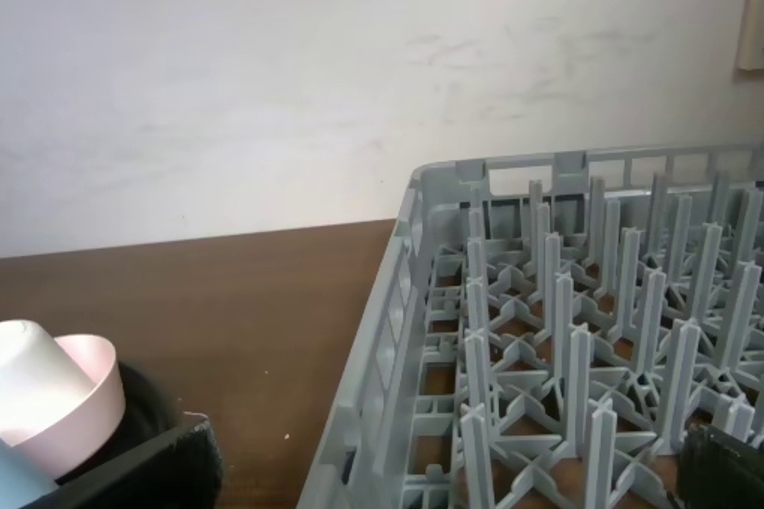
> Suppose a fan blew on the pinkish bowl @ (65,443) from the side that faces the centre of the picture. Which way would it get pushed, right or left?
left
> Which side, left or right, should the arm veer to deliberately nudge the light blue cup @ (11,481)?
left
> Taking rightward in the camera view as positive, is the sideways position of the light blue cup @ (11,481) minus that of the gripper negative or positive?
negative
